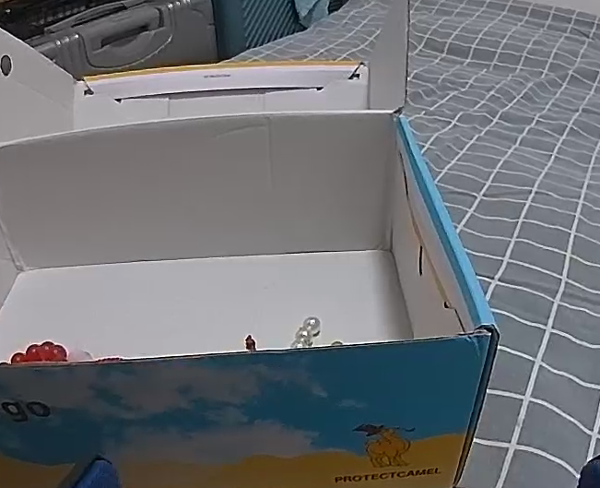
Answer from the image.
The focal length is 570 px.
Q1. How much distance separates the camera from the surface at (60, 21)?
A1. about 87.9 cm

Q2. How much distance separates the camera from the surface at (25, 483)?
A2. about 26.5 cm

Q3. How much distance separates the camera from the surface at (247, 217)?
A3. about 44.1 cm

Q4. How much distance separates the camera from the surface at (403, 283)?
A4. about 41.1 cm

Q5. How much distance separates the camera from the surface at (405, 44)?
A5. about 40.0 cm

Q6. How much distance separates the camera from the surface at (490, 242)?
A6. about 46.6 cm

